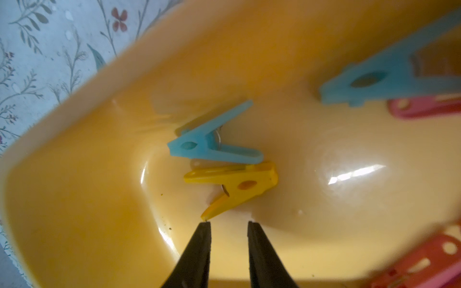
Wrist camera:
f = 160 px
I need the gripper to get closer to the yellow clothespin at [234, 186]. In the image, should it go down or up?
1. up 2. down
1.
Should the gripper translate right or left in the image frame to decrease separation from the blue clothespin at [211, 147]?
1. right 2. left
2.
